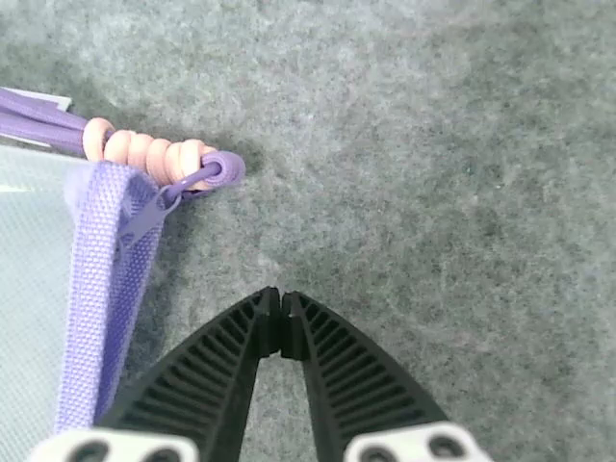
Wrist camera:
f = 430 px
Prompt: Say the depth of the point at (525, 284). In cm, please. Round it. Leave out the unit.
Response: 13

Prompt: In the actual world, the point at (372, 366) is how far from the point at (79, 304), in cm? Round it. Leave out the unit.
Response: 8

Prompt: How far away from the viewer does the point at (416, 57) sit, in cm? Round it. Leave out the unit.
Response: 15

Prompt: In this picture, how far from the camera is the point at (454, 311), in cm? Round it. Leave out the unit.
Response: 13

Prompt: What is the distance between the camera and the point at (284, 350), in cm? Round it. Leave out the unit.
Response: 12

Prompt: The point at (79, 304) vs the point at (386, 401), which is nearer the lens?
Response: point at (386, 401)

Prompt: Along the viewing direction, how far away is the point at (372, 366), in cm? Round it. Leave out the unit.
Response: 9

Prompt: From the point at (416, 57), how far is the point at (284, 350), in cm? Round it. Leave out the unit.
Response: 11

